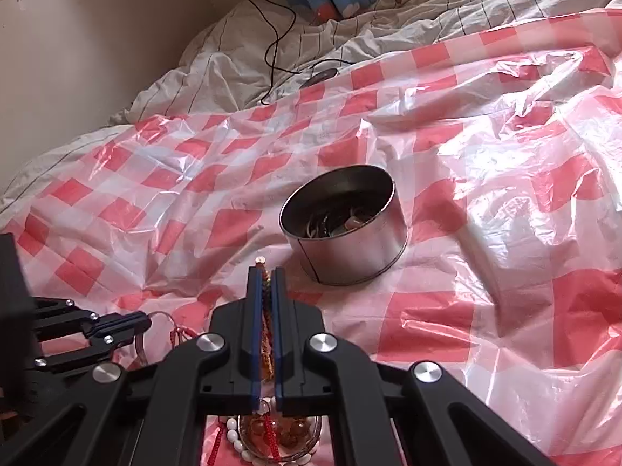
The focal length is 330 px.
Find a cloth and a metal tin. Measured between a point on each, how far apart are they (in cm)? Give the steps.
Cloth: pixel (535, 148), depth: about 22.3 cm
Metal tin: pixel (350, 258), depth: about 23.6 cm
Difference in the image plane: about 20.1 cm
Depth difference = 23.6 - 22.3 = 1.3 cm
Distance = sqrt(difference in the image plane^2 + depth difference^2) = sqrt(20.1^2 + 1.3^2) = 20.1 cm
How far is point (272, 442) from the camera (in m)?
0.16
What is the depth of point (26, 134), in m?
0.66
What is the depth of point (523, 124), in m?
0.26
